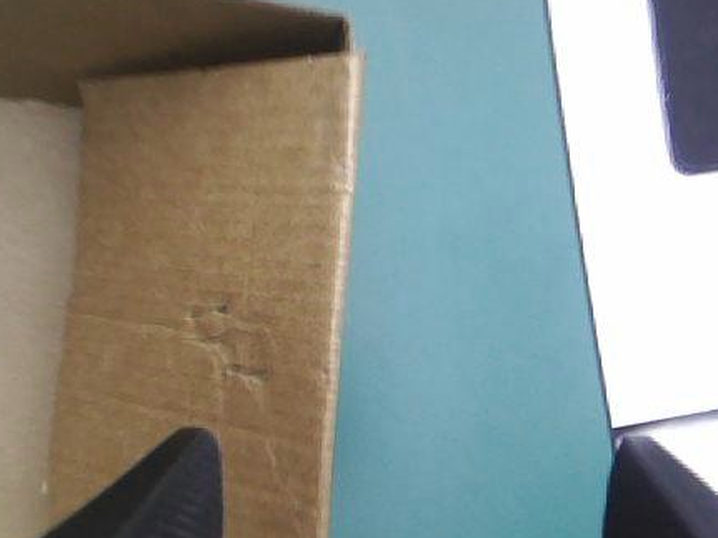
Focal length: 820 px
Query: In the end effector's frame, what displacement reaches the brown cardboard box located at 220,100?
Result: 5 cm left, 4 cm up, 11 cm forward
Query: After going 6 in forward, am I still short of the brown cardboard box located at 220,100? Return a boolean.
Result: false
